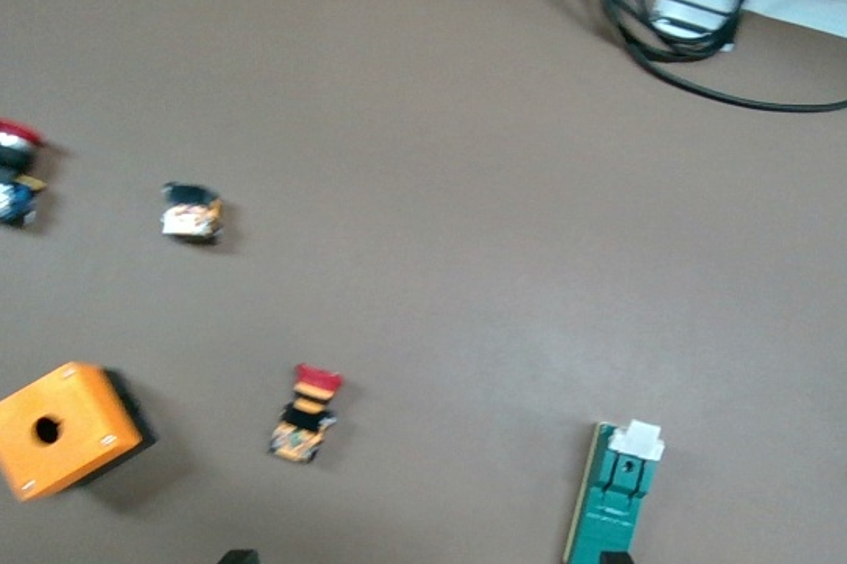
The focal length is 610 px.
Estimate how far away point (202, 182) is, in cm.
51.8
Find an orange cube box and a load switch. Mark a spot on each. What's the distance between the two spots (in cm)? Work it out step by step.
Orange cube box: pixel (55, 430), depth ≈ 45.2 cm
Load switch: pixel (614, 497), depth ≈ 48.0 cm
Offset in the image plane ≈ 43.1 cm
Depth offset = 48.0 - 45.2 = 2.8 cm
Straight-line distance = sqrt(offset in the image plane^2 + depth offset^2) = sqrt(43.1^2 + 2.8^2) = 43.2 cm
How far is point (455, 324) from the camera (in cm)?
51.7
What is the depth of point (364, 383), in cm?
51.0
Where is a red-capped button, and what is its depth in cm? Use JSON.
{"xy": [307, 416], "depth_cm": 48.0}
